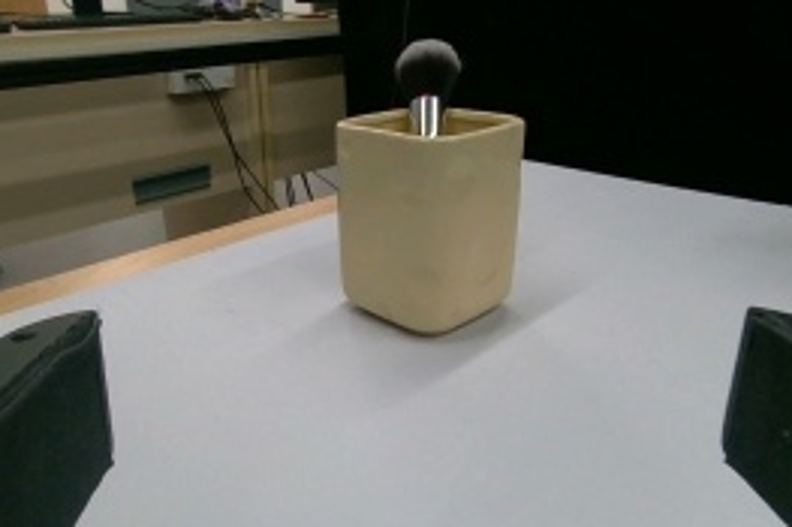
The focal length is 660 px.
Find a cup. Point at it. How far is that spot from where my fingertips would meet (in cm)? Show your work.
Where the fingertips would meet: pixel (399, 339), depth ≈ 11.4 cm
Cup: pixel (429, 215), depth ≈ 32.5 cm
Forward = object depth − fingertip depth = 32.5 − 11.4 = 21.1 cm
Right of the fingertips ≈ 3.2 cm
Down from the fingertips ≈ -4.7 cm
Straight-line distance = √(forward² + right² + down²) = √(21.1² + 3.2² + (-4.7)²) = 21.9 cm
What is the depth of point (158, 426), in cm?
29.4
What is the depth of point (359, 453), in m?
0.27
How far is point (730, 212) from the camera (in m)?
0.54
